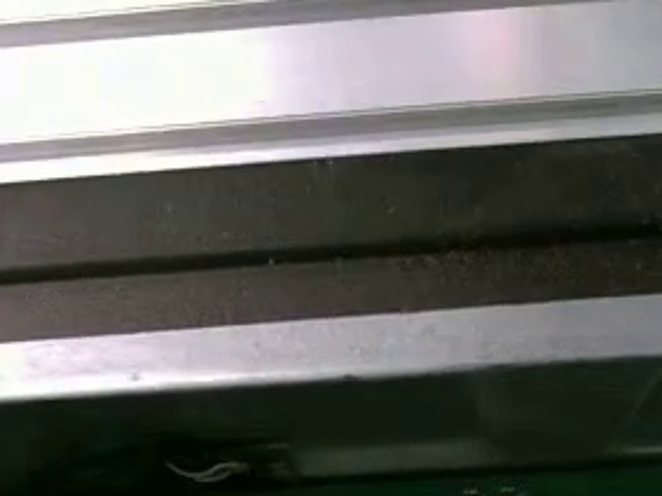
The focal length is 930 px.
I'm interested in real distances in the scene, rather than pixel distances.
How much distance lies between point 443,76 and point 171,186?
7.99 inches

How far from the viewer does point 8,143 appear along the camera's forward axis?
0.290 m

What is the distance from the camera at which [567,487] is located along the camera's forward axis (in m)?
0.206

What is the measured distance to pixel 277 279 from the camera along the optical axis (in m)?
0.077

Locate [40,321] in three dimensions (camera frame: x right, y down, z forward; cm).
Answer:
(-2.4, 0.6, 8.0)

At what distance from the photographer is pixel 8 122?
0.292 m

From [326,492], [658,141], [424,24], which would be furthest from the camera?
[424,24]

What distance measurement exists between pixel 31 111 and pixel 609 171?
0.246m

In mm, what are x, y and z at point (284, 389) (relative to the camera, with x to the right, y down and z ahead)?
(-4, 12, 77)

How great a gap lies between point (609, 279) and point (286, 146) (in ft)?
0.683

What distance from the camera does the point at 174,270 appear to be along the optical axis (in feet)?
0.260

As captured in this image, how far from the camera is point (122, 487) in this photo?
0.732 ft

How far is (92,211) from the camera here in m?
0.081

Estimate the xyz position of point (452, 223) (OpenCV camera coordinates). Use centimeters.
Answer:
(1.0, -0.2, 7.5)

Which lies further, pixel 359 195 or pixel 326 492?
pixel 326 492

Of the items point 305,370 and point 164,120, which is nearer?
point 305,370

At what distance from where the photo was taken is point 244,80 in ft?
0.933

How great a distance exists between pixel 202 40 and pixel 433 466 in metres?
0.150

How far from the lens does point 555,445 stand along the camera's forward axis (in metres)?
0.190

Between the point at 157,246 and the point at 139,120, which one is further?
the point at 139,120

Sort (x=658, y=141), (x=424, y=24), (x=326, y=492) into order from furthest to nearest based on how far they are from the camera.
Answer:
(x=424, y=24), (x=326, y=492), (x=658, y=141)
